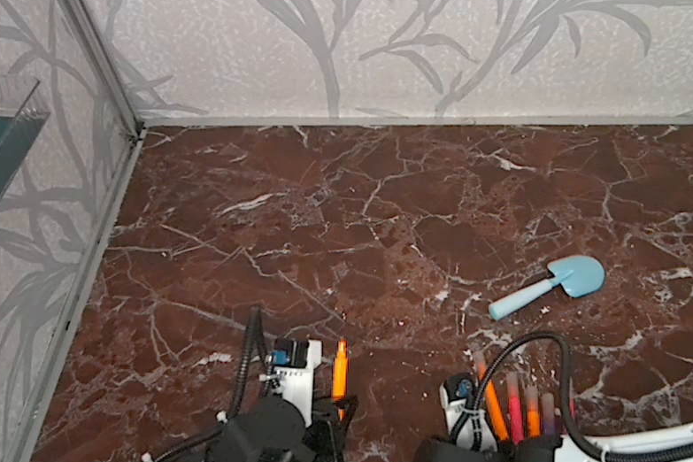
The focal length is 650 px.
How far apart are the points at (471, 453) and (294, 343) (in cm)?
21.7
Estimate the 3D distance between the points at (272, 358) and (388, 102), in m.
0.665
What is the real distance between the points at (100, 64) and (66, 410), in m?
0.568
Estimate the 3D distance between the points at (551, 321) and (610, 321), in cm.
8.8
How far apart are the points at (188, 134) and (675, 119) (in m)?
0.943
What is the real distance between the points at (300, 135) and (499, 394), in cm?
59.9
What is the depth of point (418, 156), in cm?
119.1
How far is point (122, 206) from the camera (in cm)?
112.2
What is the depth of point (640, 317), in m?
0.986
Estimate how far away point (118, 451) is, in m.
0.853
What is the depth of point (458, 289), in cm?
101.6
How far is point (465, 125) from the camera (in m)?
1.254
